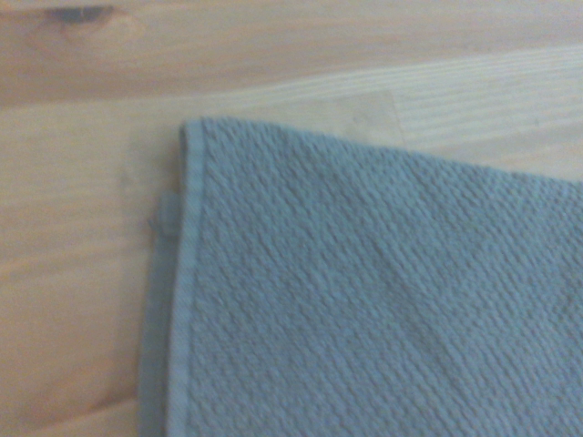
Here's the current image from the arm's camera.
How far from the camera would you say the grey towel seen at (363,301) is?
about 21.9cm

